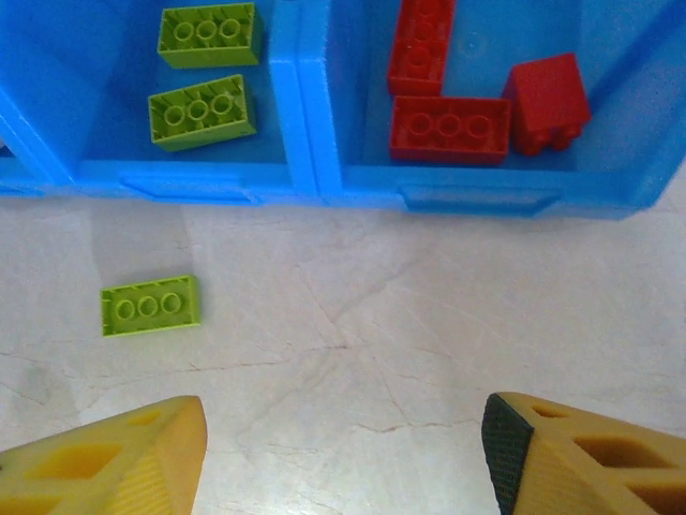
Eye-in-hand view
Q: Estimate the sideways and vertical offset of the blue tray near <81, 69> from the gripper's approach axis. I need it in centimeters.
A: The alignment correction needed for the blue tray near <81, 69> in gripper coordinates is 14.8 centimeters to the left and 6.4 centimeters up.
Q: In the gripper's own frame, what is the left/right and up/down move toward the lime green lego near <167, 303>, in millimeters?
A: Shift 110 millimeters to the left and 70 millimeters down.
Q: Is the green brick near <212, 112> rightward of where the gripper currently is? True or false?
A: False
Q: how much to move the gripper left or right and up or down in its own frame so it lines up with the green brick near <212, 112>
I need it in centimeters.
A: The sideways and vertical offset from the gripper's axis to the green brick near <212, 112> is 8.3 centimeters to the left and 3.8 centimeters up.
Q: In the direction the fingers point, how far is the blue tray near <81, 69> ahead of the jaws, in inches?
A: About 7.5 inches.
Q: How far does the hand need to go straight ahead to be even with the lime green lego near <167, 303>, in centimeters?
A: 15.8 centimeters ahead.
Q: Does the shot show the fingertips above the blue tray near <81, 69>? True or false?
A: False.
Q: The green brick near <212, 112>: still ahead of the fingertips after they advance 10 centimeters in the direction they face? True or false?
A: True
